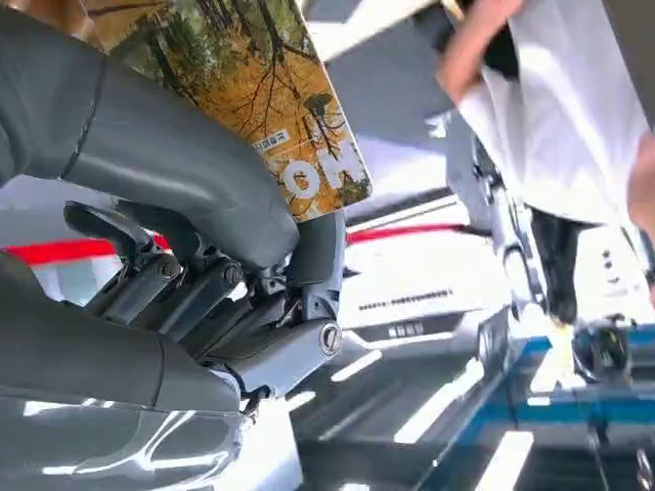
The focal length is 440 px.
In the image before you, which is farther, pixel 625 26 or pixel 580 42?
pixel 580 42

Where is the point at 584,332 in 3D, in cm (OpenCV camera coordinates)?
(106.0, 36.2, 187.7)

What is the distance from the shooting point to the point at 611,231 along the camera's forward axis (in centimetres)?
173.0

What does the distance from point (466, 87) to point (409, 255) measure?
7294mm

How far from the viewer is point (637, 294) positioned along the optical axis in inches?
68.10

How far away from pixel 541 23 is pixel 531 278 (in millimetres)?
1338

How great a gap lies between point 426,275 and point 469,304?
855 millimetres

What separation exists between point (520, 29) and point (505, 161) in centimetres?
22.1

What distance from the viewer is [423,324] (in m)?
7.980

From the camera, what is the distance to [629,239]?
5.728 feet

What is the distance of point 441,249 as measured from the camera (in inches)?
304.73

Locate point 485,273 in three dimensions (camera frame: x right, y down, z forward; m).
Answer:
(2.581, 0.465, 7.411)

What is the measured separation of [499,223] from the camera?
73.13 inches

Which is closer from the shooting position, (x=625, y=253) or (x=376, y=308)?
(x=625, y=253)

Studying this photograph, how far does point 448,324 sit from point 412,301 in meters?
0.733

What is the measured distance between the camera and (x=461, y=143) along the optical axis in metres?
3.407

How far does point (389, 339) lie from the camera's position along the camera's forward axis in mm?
8353

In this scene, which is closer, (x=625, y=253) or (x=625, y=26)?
(x=625, y=26)

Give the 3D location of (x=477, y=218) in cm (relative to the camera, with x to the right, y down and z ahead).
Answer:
(112.3, -20.3, 340.2)

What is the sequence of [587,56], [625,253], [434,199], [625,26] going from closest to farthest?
[625,26]
[587,56]
[625,253]
[434,199]

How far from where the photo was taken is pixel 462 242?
297.71 inches

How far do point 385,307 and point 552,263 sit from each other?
6577 mm

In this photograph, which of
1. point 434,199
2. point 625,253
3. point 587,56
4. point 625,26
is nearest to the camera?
point 625,26
